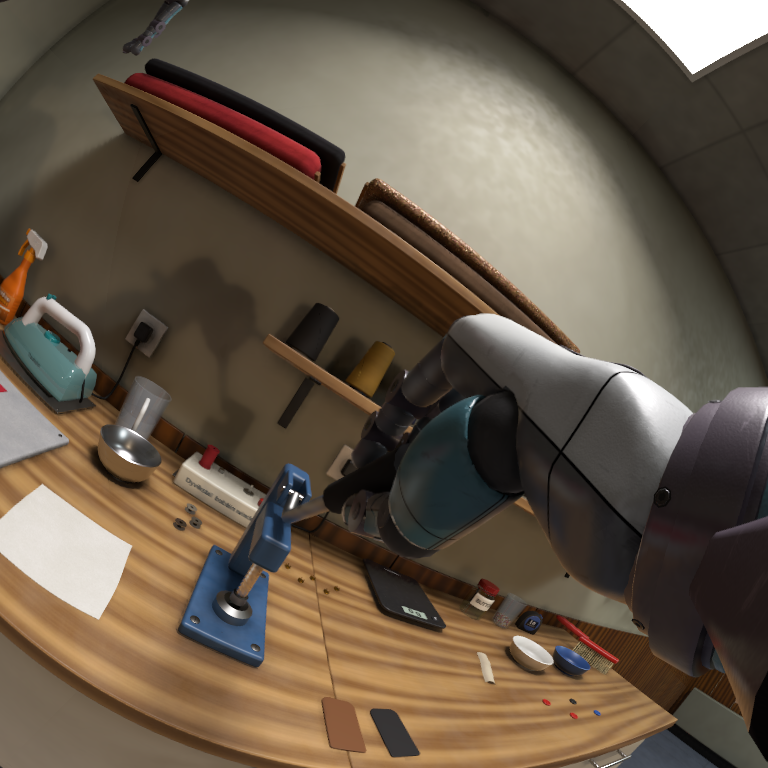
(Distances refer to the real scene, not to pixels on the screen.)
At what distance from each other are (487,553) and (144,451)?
2.998 feet

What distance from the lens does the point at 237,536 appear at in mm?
569

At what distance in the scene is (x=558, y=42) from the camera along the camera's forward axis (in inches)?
35.24

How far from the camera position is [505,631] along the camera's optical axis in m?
0.79

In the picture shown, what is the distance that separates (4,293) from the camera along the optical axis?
475 millimetres

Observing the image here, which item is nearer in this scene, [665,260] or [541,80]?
[541,80]

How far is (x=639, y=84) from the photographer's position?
0.84 meters

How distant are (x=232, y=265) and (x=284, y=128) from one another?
33.6 centimetres

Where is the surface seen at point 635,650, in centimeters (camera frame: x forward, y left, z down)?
(122.2, -136.9, 145.1)

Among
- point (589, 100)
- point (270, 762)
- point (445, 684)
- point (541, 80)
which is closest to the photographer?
point (270, 762)

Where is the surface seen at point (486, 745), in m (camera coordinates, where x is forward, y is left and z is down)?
(0.298, -0.141, 0.497)

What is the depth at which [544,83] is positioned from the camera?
971 mm

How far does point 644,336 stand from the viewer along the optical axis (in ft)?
3.56

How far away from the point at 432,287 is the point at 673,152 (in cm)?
156.3

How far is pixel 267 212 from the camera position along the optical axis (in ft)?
2.43

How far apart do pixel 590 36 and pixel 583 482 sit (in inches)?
70.20

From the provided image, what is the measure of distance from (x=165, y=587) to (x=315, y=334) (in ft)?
1.63

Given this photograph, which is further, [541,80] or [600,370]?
[541,80]

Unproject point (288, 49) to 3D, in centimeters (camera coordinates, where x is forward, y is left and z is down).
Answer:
(74.1, 29.7, -103.9)

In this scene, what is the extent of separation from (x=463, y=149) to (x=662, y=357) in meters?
1.07

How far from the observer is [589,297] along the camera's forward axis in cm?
100.5

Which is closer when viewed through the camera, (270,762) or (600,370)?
(600,370)

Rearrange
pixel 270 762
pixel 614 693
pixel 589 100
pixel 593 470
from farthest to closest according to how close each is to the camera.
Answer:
pixel 589 100 → pixel 614 693 → pixel 270 762 → pixel 593 470
